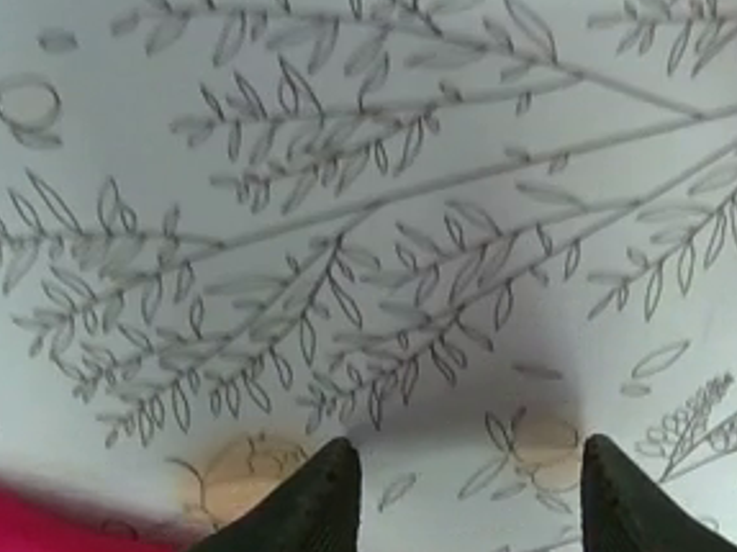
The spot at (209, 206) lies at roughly 13 cm from the camera.
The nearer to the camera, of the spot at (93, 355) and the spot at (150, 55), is the spot at (150, 55).
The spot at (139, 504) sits 15 cm from the camera.
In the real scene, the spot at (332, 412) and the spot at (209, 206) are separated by 4 cm, point to point.
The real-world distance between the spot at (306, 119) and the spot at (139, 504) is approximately 7 cm.
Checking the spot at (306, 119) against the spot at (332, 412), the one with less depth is the spot at (306, 119).
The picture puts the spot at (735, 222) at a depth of 13 cm.
